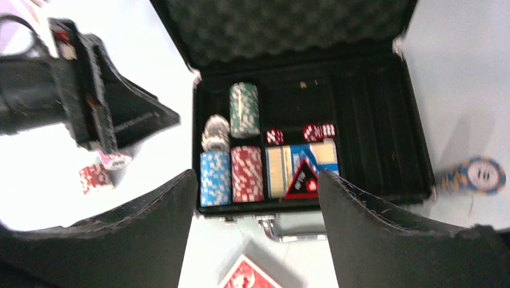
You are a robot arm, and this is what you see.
The TCP must translate sideways to align with the red-backed card deck at (x=246, y=276), by 1.2 centimetres to the left.
The TCP must translate sideways to align with the case at (x=287, y=45), by 4.3 centimetres to the right.
